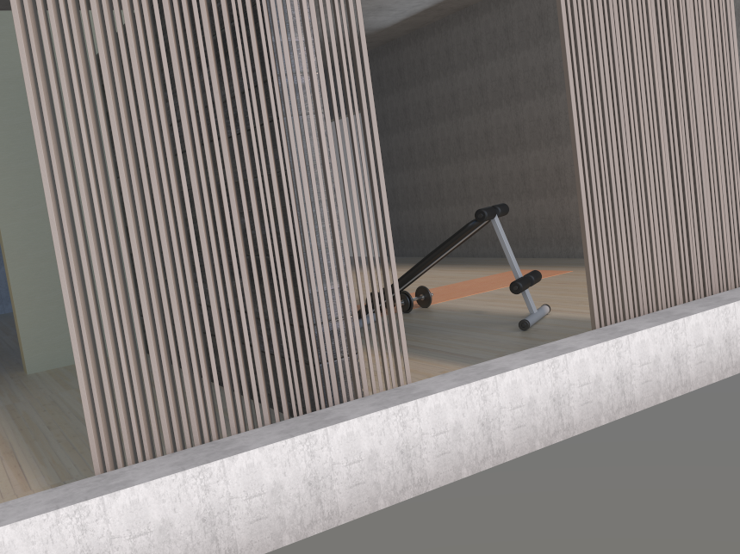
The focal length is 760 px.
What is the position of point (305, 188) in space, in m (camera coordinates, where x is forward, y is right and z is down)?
(2.48, -0.21, -0.29)

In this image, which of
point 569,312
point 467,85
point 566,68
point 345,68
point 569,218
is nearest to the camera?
point 345,68

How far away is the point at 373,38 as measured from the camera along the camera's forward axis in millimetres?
9281

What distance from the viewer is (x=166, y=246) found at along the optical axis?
2.25m

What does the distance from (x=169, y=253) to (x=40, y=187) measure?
356cm

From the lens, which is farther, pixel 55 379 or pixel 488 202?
pixel 488 202

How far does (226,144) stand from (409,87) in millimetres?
7446

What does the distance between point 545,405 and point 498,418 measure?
0.72ft

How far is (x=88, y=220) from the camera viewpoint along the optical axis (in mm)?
2134

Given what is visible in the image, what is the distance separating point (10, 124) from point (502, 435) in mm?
4215

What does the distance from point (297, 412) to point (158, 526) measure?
1.30 meters

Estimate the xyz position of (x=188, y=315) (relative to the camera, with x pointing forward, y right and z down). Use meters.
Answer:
(2.29, -0.55, 0.12)

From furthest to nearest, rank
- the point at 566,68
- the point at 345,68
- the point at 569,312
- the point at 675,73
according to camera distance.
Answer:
1. the point at 569,312
2. the point at 675,73
3. the point at 566,68
4. the point at 345,68

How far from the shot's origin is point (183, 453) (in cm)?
223

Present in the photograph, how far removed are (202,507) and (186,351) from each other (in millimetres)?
469

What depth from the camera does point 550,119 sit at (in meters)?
7.58

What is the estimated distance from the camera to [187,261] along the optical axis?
89.9 inches

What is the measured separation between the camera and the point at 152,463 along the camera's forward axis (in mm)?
2186

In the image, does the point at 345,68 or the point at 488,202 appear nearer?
the point at 345,68

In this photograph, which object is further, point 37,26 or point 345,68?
point 345,68

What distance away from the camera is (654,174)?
3355 millimetres

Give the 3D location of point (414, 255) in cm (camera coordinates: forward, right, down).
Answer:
(1003, 59, -29)

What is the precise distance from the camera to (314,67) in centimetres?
248
